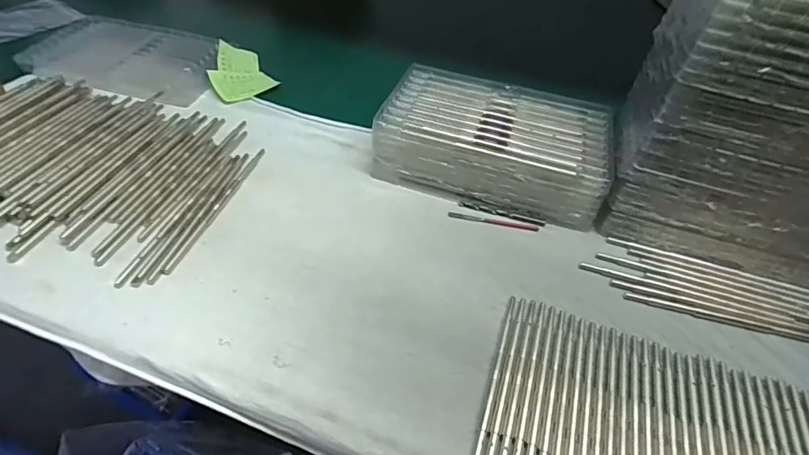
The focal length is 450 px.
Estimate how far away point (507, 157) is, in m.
0.554
